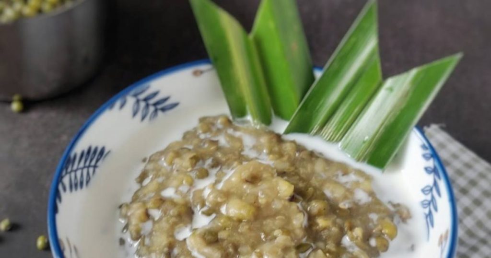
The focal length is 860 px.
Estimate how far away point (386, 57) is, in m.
0.472
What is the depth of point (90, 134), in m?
0.361
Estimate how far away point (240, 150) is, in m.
0.372
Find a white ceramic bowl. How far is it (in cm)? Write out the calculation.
Pixel: (162, 124)
Opposite edges: (62, 157), (448, 181)
Span in the image = √((448 − 62)² + (181 − 157)²) = 387 px
True span ≈ 16.3 cm
Distance = focal length × true span ÷ span in the image = 860 × 16.3 ÷ 387 = 36.2 cm
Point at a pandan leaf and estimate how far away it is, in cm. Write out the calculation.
Pixel: (395, 112)
Opposite edges: (352, 157), (459, 53)
Span in the image = √((459 − 352)² + (157 − 53)²) = 149 px
True span ≈ 6.4 cm
Distance = focal length × true span ÷ span in the image = 860 × 6.4 ÷ 149 = 36.9 cm
